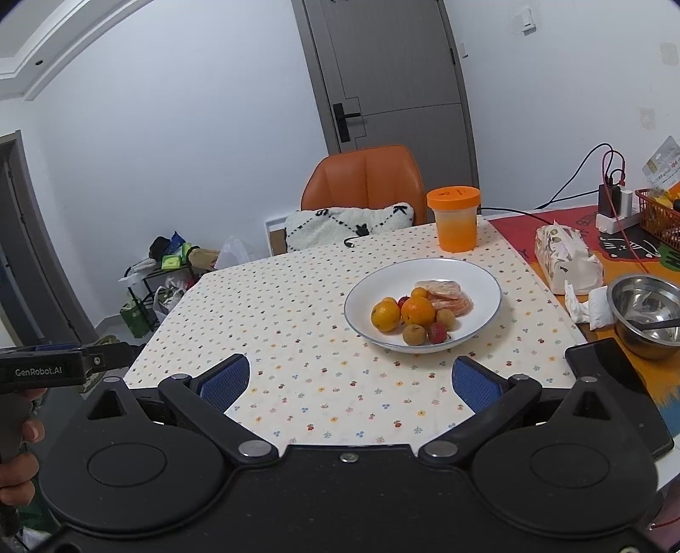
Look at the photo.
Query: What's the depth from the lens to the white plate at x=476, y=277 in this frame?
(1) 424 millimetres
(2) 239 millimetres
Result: 1
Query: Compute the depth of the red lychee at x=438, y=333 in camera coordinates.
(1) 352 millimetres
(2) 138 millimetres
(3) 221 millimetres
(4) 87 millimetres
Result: 1
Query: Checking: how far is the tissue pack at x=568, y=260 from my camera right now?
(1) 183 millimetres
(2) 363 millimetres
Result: 2
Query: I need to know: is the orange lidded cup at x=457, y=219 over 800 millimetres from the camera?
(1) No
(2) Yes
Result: 1
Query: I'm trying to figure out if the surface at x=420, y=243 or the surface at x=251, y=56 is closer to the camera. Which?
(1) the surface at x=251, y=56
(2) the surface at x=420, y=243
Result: 2
